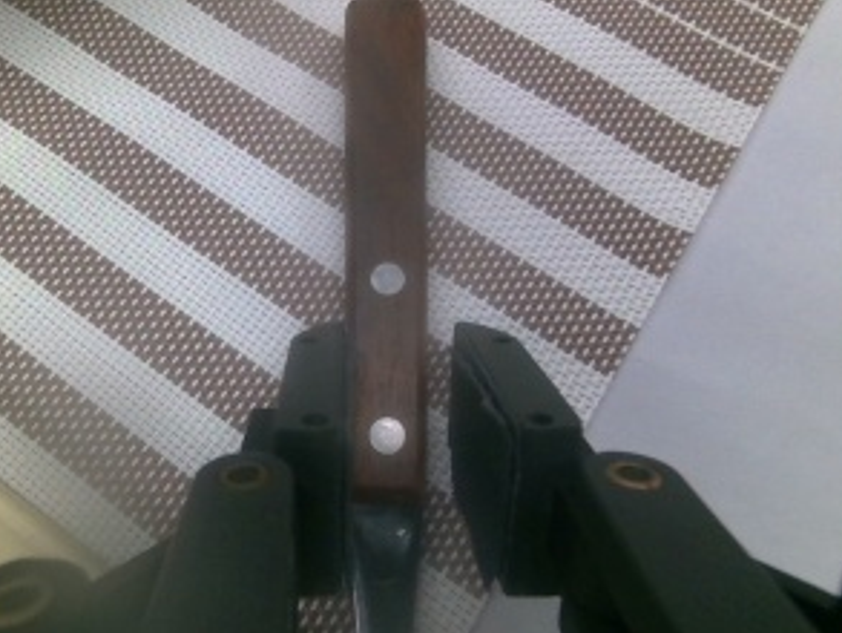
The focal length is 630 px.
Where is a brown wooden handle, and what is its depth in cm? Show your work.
Pixel: (377, 168)
Endpoints: (349, 248), (423, 248)
Apparent size = 423 - 349 = 74 px
Real size: about 1.1 cm
Distance from the camera = focal length * real size / apparent size = 630 * 1.1 / 74 = 9.4 cm
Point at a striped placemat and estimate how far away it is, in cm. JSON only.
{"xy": [38, 165], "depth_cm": 12.5}
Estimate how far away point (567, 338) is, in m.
0.115
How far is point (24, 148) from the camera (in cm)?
12.6
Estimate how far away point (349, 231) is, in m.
0.096
